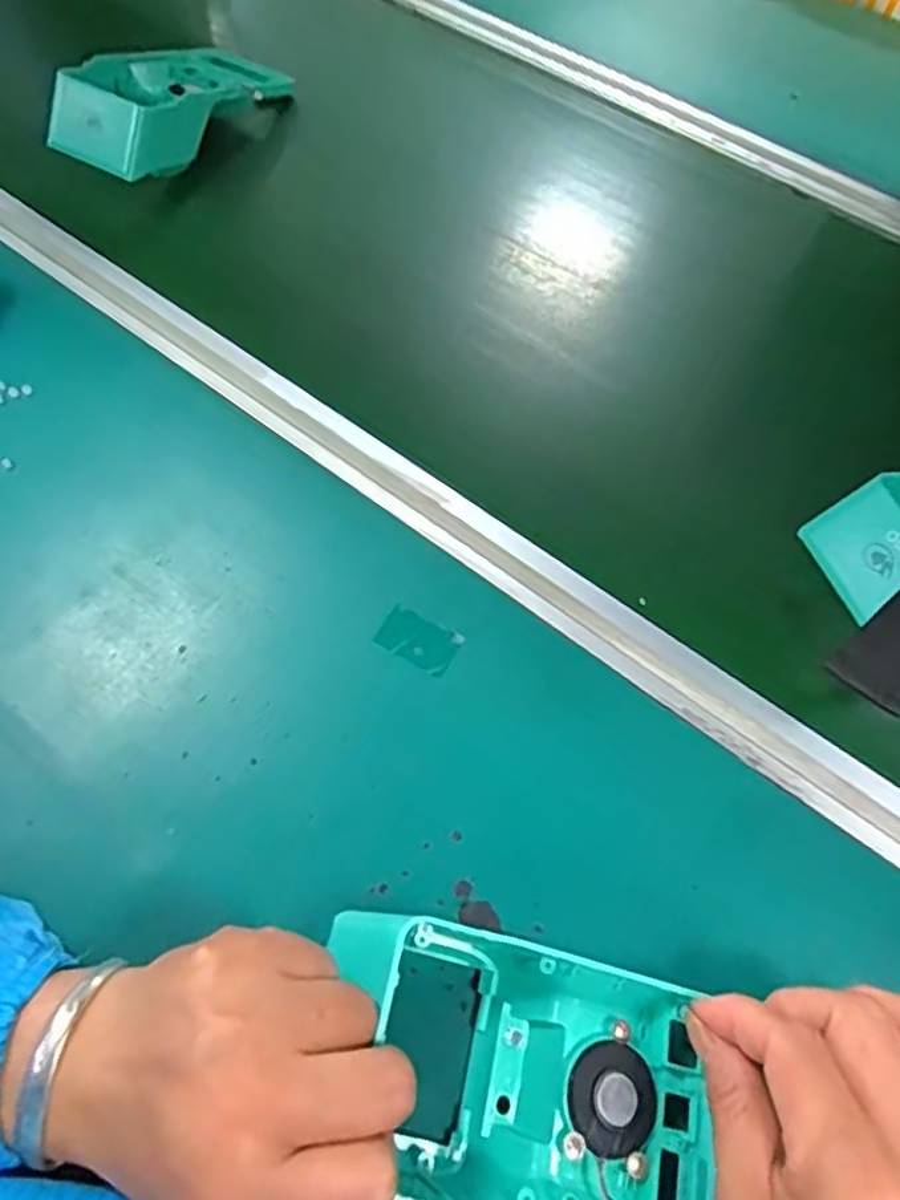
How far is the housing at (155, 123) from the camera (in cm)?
56.1
